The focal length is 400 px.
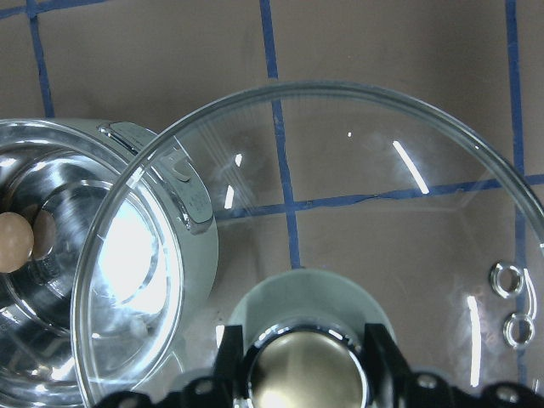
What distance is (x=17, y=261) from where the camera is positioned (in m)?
0.376

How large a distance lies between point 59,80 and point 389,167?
35.8 centimetres

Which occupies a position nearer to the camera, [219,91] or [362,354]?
[362,354]

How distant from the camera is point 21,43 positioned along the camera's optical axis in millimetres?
414

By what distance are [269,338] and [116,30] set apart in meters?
0.386

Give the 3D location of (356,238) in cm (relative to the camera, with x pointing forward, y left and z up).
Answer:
(41.9, -8.8, -3.6)

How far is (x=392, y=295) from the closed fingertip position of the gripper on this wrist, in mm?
292

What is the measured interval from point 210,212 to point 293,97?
0.561 ft

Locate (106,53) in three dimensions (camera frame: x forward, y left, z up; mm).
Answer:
(410, 174, 157)

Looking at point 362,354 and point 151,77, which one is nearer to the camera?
point 362,354

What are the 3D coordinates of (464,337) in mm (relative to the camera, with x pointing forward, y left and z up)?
(426, -206, -144)

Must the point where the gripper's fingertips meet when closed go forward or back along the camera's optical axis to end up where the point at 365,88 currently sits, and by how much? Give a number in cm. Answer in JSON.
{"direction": "forward", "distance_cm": 4.1}

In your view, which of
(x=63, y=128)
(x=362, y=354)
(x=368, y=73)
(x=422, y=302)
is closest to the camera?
(x=362, y=354)

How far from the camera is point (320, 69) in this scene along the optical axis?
1.308 feet

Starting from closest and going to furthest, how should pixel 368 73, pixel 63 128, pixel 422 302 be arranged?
pixel 63 128 → pixel 368 73 → pixel 422 302

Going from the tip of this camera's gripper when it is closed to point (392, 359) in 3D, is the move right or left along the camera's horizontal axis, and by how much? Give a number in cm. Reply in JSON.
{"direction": "right", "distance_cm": 2.6}

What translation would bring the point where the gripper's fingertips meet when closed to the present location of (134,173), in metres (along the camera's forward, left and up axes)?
(0.058, 0.088, 0.074)

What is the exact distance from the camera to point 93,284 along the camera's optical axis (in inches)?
8.69

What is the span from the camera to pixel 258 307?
0.511ft

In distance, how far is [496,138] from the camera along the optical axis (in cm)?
39.7

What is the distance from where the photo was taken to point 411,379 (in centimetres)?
11.2

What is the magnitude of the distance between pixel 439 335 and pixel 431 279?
0.064m

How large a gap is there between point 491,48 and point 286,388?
1.286 ft

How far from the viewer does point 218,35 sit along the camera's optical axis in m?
0.400

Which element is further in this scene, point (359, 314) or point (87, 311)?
point (87, 311)

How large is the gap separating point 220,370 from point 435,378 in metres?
0.063

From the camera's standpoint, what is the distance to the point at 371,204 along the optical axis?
1.357 feet
